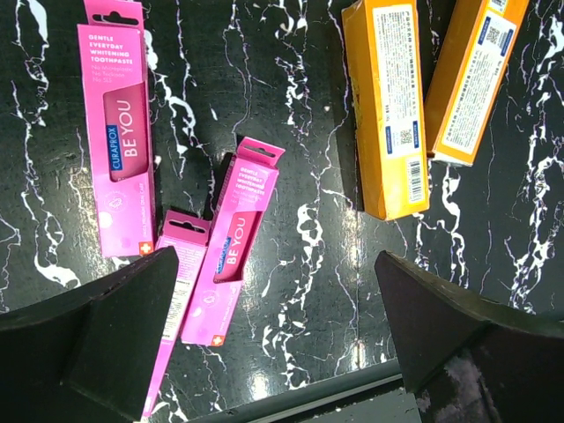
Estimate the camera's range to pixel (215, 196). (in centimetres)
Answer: 30.0
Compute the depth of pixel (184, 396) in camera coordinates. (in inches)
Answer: 13.1
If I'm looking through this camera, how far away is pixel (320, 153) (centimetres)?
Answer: 32.1
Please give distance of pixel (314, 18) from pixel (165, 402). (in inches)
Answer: 14.9
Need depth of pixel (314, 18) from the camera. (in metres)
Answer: 0.293
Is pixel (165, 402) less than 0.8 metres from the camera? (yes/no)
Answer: yes
